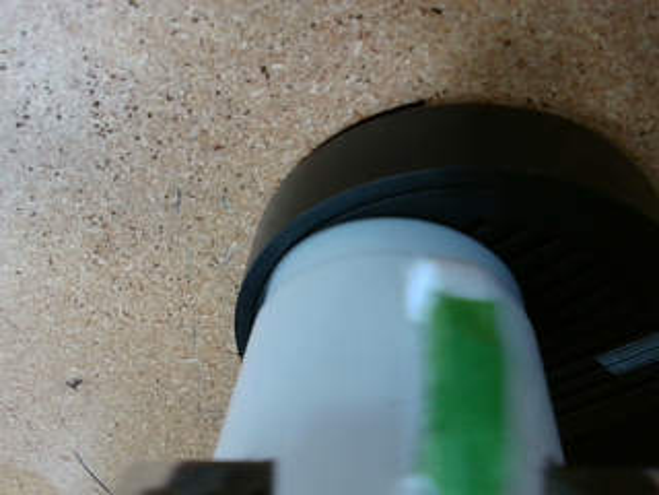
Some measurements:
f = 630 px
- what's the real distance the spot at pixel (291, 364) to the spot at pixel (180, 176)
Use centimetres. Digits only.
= 7.9
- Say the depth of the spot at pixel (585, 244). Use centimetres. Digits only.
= 13.9
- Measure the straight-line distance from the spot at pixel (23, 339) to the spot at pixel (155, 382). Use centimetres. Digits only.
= 4.9
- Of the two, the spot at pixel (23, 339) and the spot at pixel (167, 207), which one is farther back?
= spot at pixel (23, 339)
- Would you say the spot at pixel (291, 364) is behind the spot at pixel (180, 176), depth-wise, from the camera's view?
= No.
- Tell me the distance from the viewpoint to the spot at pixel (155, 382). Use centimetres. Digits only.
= 23.8
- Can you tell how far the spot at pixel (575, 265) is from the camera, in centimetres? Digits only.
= 14.3
